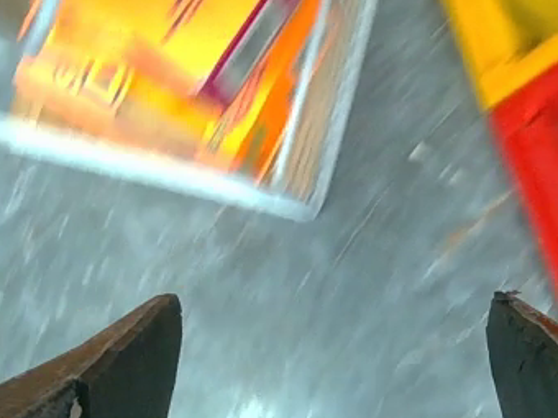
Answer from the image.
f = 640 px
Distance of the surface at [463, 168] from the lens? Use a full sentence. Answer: The picture puts the surface at [463, 168] at a depth of 32.8 cm.
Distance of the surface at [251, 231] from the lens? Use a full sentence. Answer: The picture puts the surface at [251, 231] at a depth of 35.7 cm.
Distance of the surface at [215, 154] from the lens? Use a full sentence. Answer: The picture puts the surface at [215, 154] at a depth of 30.4 cm.
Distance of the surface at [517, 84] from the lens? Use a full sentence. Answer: The picture puts the surface at [517, 84] at a depth of 27.7 cm.
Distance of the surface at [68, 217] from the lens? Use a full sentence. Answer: The picture puts the surface at [68, 217] at a depth of 39.1 cm.
